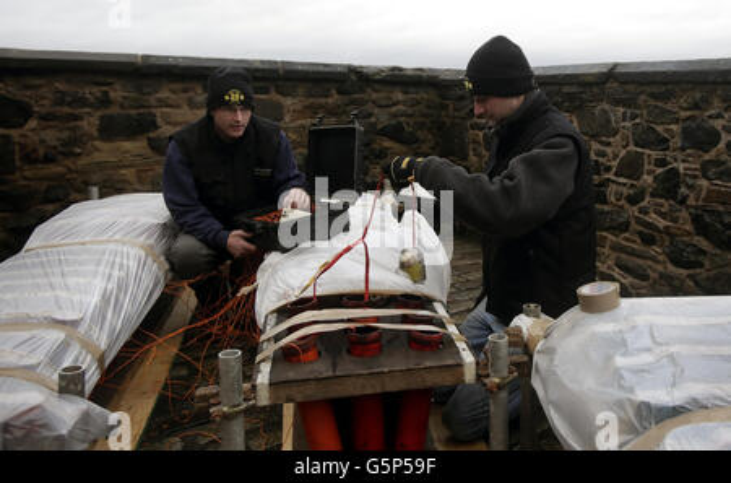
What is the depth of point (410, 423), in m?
1.65
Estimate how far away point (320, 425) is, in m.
1.57
